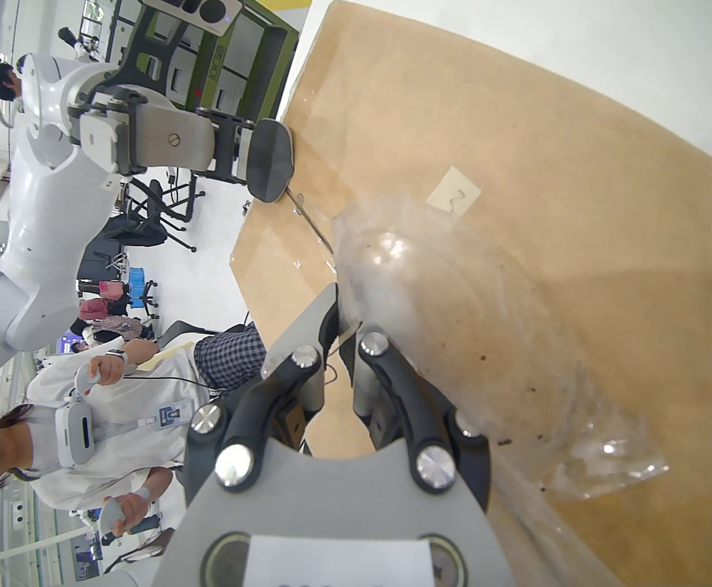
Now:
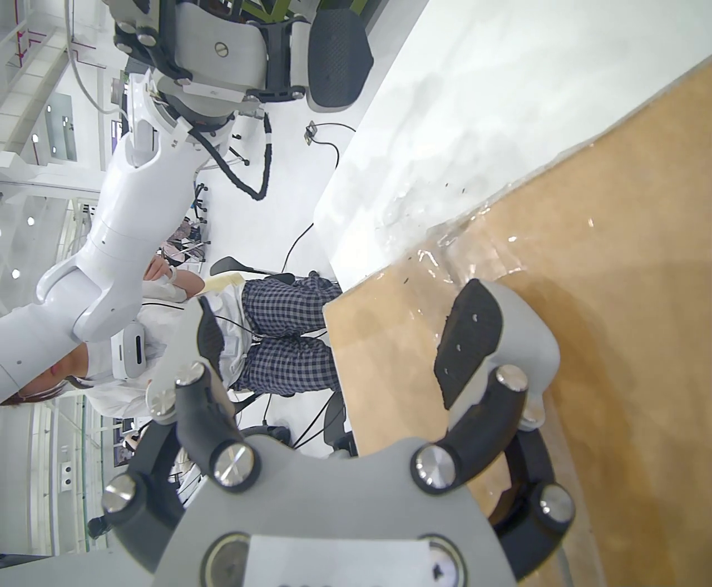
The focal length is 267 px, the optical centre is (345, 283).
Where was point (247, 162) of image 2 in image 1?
[192, 249]
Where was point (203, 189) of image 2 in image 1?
[151, 286]
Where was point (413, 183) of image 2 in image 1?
hidden
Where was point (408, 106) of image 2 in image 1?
hidden
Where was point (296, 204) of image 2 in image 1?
hidden
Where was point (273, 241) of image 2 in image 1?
[228, 315]
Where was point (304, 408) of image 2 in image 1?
hidden
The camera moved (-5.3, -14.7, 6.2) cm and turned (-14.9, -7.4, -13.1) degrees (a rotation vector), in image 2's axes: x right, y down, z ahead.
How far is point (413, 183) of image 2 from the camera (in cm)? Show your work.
In image 1: hidden, so can't triangulate
Depth: about 33.1 cm
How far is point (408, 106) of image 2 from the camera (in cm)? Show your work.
In image 1: hidden, so can't triangulate
Depth: about 32.8 cm
